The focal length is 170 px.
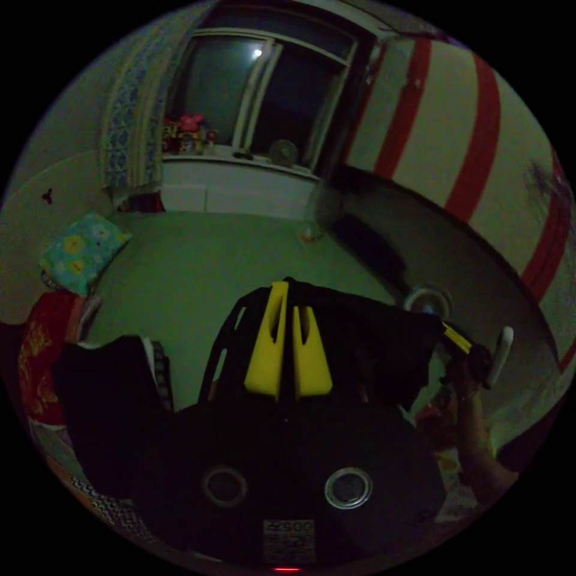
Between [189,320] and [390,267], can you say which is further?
[390,267]

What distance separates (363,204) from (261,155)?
1.244 m

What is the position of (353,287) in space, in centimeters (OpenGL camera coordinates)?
(42.0, 3.8, -108.0)

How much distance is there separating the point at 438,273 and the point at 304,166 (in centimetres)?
185.2

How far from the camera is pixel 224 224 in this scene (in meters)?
1.319

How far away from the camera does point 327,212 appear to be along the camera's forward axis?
1.845m

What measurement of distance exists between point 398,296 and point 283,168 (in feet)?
5.183

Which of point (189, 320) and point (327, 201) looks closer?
point (189, 320)

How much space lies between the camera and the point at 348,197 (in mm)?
1744

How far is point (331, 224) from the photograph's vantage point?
6.110 ft

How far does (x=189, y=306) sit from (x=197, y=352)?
22.3cm

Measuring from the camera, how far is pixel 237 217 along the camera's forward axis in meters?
1.490

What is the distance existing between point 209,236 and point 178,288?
1.845ft

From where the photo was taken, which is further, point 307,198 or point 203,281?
point 307,198

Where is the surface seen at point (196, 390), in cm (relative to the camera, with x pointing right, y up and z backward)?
(-29.7, -30.6, -43.3)

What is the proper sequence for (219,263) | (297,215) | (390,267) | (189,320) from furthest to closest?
(297,215) > (390,267) > (219,263) > (189,320)

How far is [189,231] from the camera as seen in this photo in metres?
1.096

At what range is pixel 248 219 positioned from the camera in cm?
151.0

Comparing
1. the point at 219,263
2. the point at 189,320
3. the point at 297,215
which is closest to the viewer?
the point at 189,320

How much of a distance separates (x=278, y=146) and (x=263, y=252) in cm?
123.1

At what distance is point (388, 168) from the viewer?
80.9cm

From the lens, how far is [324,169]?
1.482 m

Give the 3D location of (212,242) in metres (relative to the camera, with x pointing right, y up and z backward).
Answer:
(-0.539, 0.356, -1.069)
